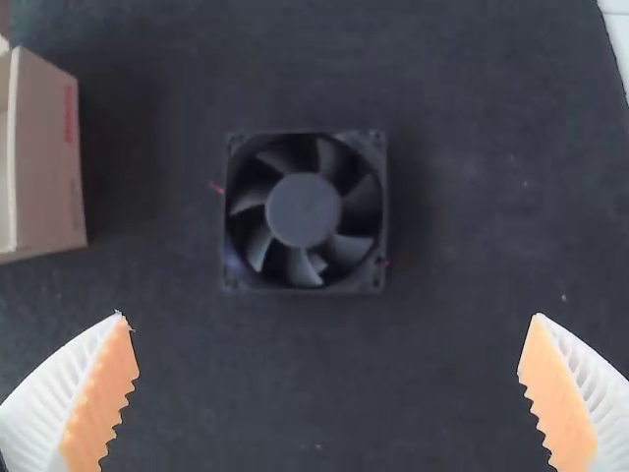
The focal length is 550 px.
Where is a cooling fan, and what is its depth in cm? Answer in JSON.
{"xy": [307, 196], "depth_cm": 29.7}
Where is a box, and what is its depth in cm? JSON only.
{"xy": [42, 218], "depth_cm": 29.5}
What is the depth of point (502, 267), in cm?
32.4
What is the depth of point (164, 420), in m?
0.340
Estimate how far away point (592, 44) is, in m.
0.320
